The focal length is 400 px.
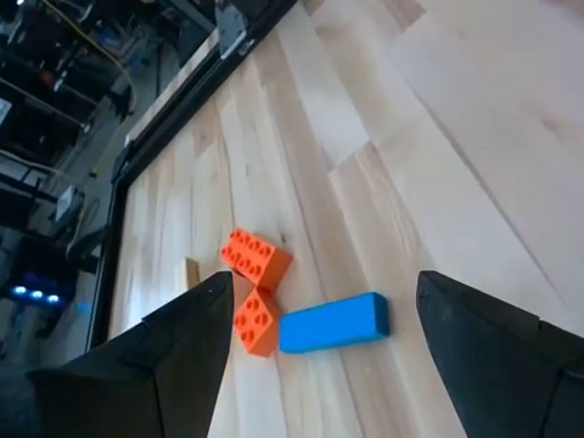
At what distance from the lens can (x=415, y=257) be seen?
0.771 feet

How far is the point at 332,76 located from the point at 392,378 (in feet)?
0.903

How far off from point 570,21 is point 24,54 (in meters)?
4.427

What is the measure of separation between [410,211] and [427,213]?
1.2 centimetres

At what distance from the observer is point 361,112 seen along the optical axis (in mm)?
323

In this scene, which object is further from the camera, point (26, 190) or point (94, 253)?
point (26, 190)

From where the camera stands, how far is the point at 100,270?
1.806 ft

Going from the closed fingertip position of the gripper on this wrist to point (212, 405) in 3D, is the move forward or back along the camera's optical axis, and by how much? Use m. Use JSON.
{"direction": "back", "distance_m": 0.022}

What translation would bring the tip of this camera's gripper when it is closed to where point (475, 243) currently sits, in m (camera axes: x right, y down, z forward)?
(0.090, -0.006, 0.104)

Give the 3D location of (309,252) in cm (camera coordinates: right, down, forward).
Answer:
(1.3, 2.5, 29.9)

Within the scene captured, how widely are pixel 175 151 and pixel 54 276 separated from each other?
3.143 m

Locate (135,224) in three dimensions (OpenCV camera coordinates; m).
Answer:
(-0.229, 0.008, 0.574)

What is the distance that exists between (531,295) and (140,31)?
4.341 metres

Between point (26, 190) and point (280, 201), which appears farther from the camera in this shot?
point (26, 190)

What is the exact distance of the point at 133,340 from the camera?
0.067 metres

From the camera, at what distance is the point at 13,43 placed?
11.326 ft

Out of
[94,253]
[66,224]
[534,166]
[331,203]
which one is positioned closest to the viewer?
[534,166]

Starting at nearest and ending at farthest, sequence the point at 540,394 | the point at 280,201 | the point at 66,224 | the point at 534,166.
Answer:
the point at 540,394, the point at 534,166, the point at 280,201, the point at 66,224

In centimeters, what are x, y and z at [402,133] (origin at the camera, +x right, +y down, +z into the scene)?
(7.9, -6.2, 28.4)

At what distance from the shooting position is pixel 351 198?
0.292 meters

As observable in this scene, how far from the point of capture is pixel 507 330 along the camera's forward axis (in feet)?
0.230

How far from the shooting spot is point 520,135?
0.723ft

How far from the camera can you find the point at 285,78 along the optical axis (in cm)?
43.8

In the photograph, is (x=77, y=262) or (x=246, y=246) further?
(x=77, y=262)

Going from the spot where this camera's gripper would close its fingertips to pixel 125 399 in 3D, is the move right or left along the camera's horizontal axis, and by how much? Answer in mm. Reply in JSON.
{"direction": "left", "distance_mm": 31}

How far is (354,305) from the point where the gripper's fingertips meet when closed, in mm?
130

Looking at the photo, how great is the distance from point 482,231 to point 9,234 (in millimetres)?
3941
